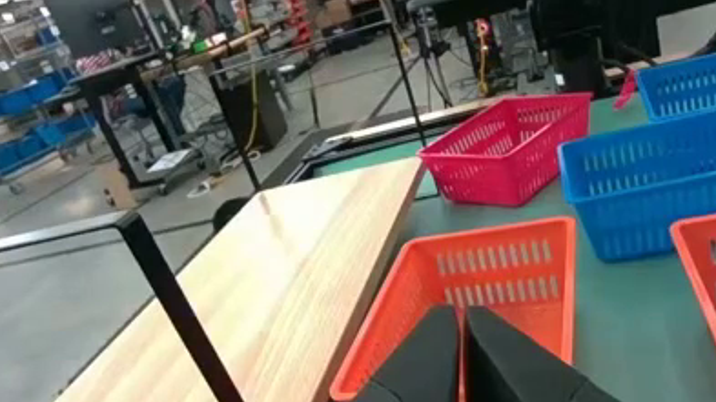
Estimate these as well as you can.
Q1. Give an estimate of the distance between the spot at pixel column 108, row 40 and the spot at pixel column 640, row 255. Give it in cm. Leave out the unit.
A1. 376.0

Q2. Looking at this photo, what's the depth of the spot at pixel column 673, row 377 (cm)? Leave out the unit.
A2. 31.3

Q3. From the spot at pixel column 649, row 266, how far is the spot at pixel column 381, row 321 (cm)? Leave out the unit.
A3. 19.9

